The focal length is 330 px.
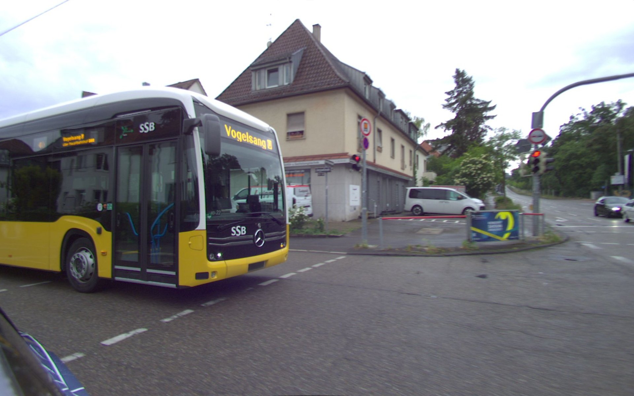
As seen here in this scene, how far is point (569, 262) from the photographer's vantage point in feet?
26.7

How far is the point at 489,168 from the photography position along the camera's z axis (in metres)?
29.4

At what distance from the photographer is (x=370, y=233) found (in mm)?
14010

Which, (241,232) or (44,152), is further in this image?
(44,152)

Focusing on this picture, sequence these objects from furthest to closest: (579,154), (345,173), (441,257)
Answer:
1. (579,154)
2. (345,173)
3. (441,257)

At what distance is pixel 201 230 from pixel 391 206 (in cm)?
2259

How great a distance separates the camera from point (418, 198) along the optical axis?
74.5 feet

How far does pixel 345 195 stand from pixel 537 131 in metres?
8.73

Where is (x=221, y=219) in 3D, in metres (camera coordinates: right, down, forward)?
(-1.48, 0.37, 5.39)

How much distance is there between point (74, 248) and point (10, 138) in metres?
2.90

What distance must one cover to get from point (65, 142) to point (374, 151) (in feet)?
60.7

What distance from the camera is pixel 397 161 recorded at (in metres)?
28.1

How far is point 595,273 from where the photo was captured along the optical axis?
6.75m

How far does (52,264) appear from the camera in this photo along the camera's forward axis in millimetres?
5674

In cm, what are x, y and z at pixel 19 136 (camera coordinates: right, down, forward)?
(-561, -113, 631)

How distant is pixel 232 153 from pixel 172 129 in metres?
1.36

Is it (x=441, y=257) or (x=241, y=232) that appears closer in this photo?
(x=241, y=232)

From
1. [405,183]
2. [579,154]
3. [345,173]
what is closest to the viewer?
[345,173]

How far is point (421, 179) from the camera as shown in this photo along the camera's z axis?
39.0 m

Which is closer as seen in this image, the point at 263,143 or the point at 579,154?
the point at 263,143

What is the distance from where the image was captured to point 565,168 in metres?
75.5

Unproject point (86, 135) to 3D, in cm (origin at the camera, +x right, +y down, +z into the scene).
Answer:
(-377, -99, 549)

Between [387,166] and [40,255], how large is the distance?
876 inches
